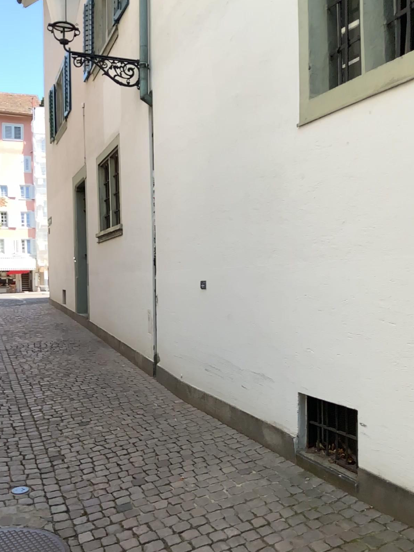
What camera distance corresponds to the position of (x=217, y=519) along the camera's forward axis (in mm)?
3149

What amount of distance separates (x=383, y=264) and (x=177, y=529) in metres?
1.89

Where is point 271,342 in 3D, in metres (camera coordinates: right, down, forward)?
(0.49, 0.50, 4.17)

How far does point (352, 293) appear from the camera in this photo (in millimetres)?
3335

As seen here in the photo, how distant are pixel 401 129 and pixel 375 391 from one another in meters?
1.47

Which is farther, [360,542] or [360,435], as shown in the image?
[360,435]

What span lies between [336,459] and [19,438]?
2.61m

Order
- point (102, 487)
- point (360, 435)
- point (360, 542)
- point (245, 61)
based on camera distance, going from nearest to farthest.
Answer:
point (360, 542)
point (360, 435)
point (102, 487)
point (245, 61)

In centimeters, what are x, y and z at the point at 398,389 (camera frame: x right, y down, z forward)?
(105, 62, 299)

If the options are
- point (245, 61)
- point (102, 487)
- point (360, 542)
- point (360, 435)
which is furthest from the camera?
point (245, 61)

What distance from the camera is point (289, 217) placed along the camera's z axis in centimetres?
393

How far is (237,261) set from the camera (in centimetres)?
465

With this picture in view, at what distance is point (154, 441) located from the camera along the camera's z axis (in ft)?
14.6

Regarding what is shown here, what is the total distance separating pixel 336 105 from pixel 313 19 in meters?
0.76

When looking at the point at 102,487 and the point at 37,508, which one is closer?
the point at 37,508

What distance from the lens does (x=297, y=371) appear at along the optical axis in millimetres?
3870

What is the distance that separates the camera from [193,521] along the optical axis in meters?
3.14

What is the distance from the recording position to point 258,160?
4.31m

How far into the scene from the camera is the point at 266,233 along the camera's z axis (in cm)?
422

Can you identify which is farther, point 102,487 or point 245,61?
point 245,61

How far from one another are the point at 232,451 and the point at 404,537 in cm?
155

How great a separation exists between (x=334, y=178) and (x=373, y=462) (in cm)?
173

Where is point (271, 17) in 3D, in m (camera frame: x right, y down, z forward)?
(0.47, -1.89, 4.10)
